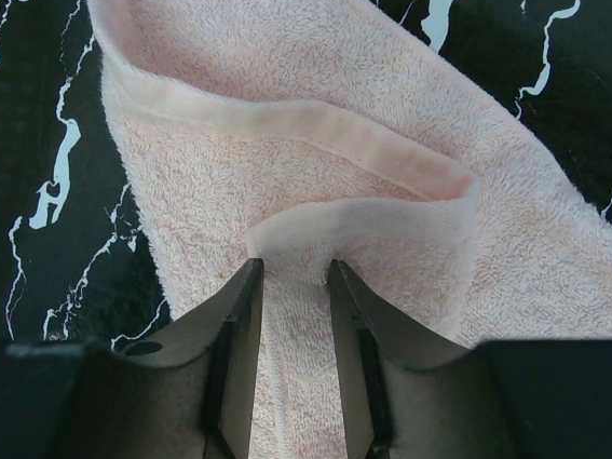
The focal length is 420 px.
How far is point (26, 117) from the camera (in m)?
0.175
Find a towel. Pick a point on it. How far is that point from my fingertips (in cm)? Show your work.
Where the fingertips would meet: pixel (295, 270), depth ≈ 14.9 cm
Towel: pixel (289, 132), depth ≈ 14.4 cm
Ahead = object depth - fingertip depth = 14.4 - 14.9 = -0.5 cm
Right of the fingertips ≈ -0.2 cm
Down from the fingertips ≈ -4.8 cm
Straight-line distance = √(ahead² + right² + down²) = √((-0.5)² + (-0.2)² + (-4.8)²) = 4.8 cm
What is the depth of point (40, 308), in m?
0.191
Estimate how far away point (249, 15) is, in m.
0.144
